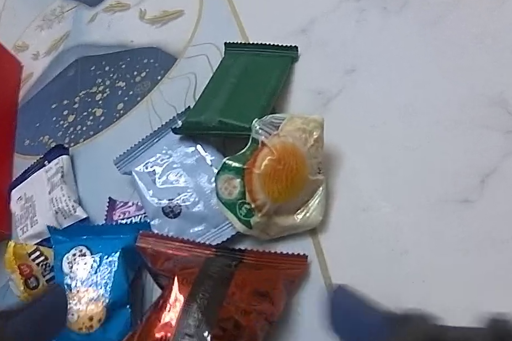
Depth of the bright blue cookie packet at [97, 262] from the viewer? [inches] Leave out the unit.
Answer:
8.6
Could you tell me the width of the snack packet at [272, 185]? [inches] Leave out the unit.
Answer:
2.1
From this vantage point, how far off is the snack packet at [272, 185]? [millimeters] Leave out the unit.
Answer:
193
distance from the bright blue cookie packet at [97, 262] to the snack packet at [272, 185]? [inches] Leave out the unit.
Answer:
4.0
